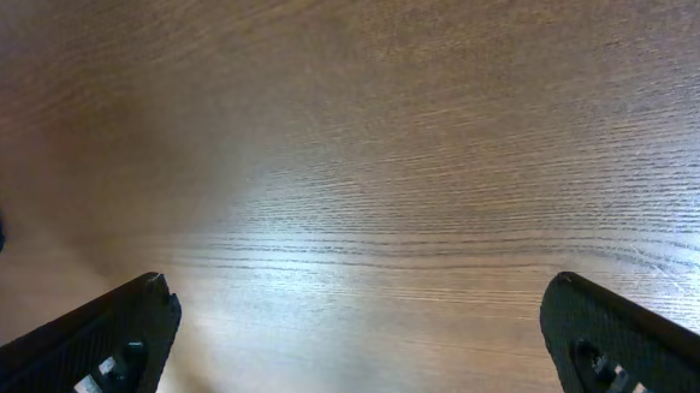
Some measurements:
- Is the gap between the camera and the spot at (375, 231) smaller than 50 centimeters?
- Yes
- Is the spot at (663, 54) less than 30 centimeters away from where the picture was taken?
- Yes
- Find the distance between the spot at (411, 168) and the camera.
- About 23.6 centimeters
- From where this photo was taken, how far away is the spot at (417, 36)?
- About 20.0 centimeters
